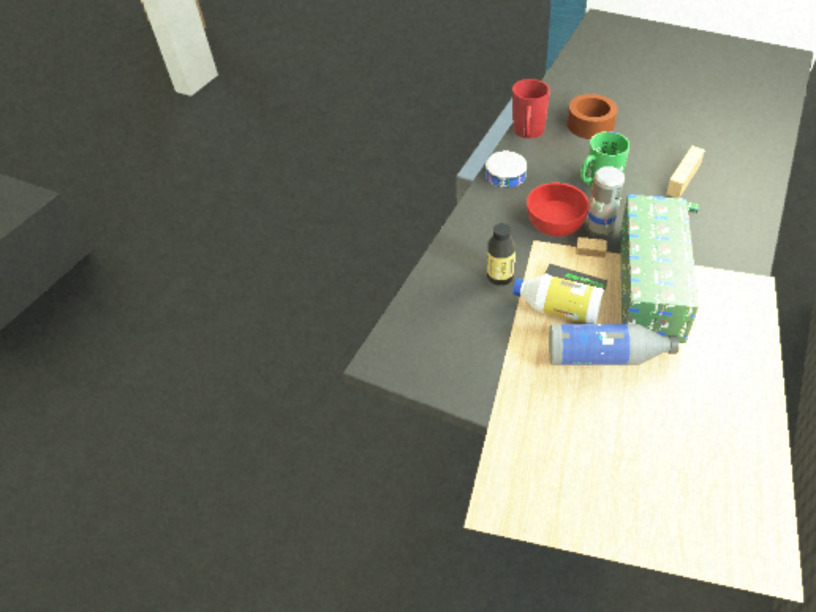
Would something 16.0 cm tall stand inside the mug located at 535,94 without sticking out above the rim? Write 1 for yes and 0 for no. 0
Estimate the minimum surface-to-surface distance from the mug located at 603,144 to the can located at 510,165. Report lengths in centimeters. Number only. 11.3
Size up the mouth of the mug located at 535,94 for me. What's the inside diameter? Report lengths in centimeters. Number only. 7.4
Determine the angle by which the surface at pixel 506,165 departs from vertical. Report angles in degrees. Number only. 90
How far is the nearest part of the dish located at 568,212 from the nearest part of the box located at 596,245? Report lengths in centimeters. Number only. 2.0
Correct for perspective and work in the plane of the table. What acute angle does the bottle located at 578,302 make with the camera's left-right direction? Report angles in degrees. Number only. 23
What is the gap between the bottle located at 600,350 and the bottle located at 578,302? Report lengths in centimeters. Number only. 1.5
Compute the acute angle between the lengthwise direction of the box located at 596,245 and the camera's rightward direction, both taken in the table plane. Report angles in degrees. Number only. 12
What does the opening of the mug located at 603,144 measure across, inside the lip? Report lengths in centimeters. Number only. 7.4
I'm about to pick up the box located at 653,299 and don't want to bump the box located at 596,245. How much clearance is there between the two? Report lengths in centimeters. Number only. 2.8
